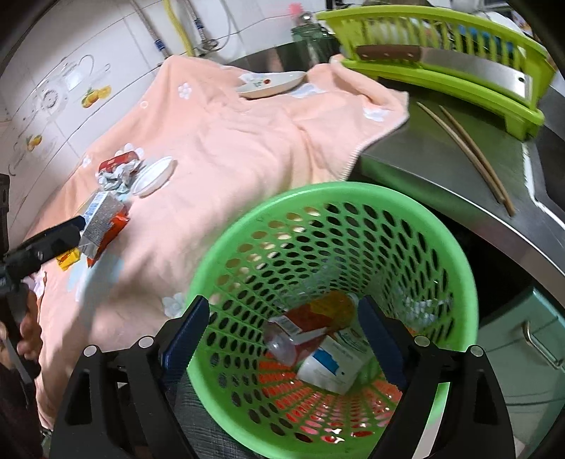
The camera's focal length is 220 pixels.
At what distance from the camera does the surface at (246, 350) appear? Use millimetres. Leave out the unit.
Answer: 246
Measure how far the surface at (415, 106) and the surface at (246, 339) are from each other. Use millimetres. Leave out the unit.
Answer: 426
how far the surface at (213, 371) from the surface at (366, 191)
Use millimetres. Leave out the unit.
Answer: 236
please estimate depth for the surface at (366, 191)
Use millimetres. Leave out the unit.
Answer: 215
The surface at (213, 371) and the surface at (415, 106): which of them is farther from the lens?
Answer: surface at (415, 106)
